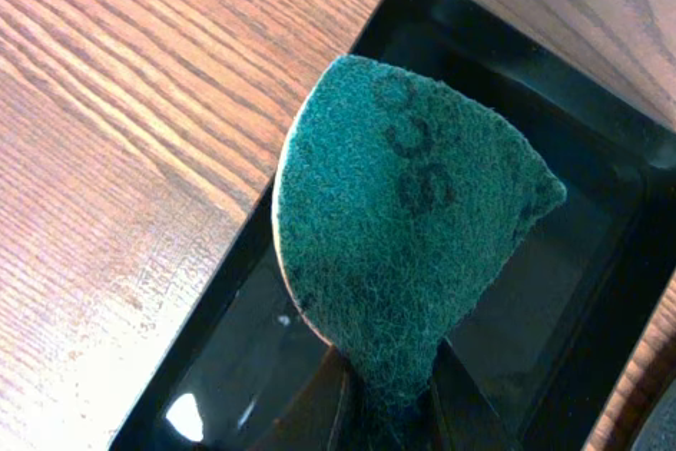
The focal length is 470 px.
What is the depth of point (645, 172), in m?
0.260
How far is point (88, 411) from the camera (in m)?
0.227
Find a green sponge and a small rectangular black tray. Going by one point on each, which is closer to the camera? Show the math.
Green sponge: pixel (417, 185), depth ≈ 8.4 cm
Small rectangular black tray: pixel (544, 341), depth ≈ 25.4 cm
Compare the depths: 8.4 < 25.4
Answer: green sponge
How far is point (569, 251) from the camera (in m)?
0.258
